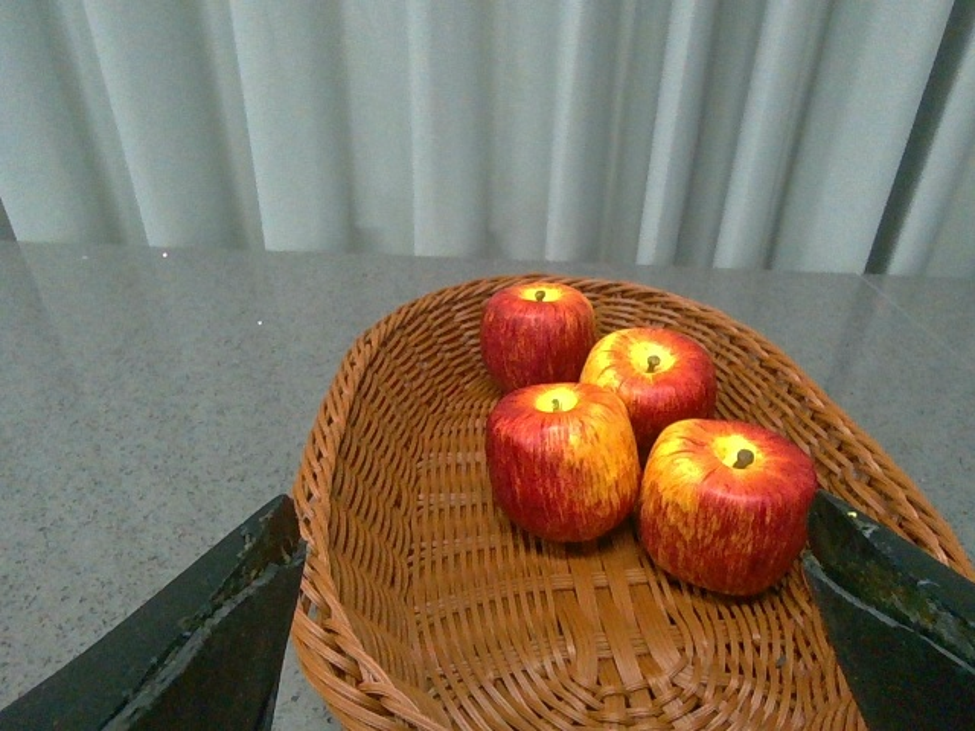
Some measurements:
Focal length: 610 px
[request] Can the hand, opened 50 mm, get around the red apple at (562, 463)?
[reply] No
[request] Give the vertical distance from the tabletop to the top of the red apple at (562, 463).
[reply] About 78 mm
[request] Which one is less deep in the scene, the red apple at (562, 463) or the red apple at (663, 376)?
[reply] The red apple at (562, 463)
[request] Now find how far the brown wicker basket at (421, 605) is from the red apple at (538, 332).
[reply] About 159 mm
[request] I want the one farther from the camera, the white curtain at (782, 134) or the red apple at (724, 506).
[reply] The white curtain
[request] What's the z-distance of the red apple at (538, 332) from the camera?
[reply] About 339 mm
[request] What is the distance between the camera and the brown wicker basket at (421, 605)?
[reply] About 248 mm
